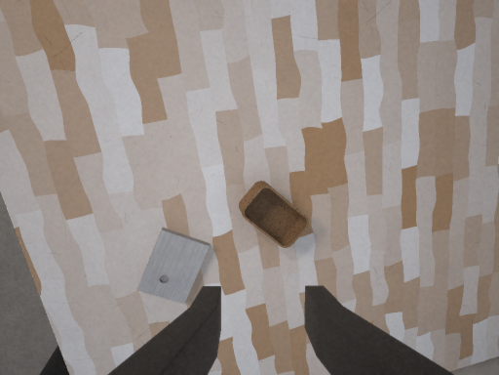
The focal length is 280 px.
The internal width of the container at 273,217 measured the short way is 0.045 meters.
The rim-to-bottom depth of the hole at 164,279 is 0.005 meters.
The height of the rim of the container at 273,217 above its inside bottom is 0.028 meters.
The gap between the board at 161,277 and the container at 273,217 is 0.060 meters.
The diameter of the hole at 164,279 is 0.012 meters.
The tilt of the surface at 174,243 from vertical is 90°.
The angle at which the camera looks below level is 74°.
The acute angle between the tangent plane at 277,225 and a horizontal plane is 0°.
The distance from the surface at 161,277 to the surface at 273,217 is 0.168 meters.
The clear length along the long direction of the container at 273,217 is 0.078 meters.
